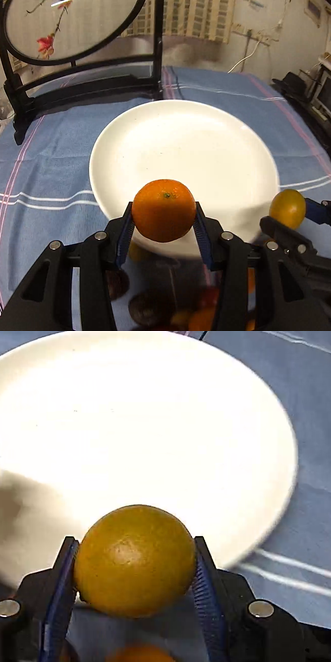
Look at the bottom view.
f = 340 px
**Can you estimate how wide the yellow-green citrus at (x=135, y=559) actually is?**
About 3.8 centimetres.

**please estimate depth for the yellow-green citrus at (x=135, y=559)**
Roughly 9.8 centimetres from the viewpoint.

